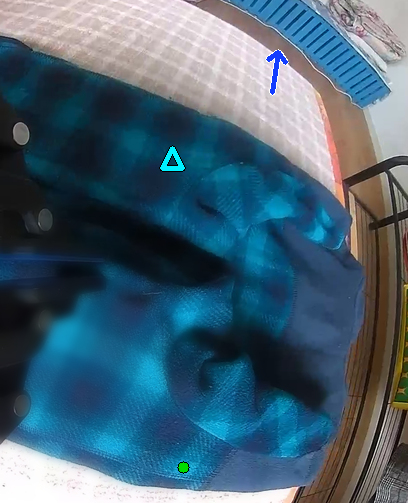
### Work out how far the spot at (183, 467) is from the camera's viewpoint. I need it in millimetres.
132 mm.

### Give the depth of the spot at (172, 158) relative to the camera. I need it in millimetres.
183 mm.

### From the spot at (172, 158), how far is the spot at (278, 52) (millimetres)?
1465 mm.

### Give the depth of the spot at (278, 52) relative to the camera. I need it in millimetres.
1159 mm.

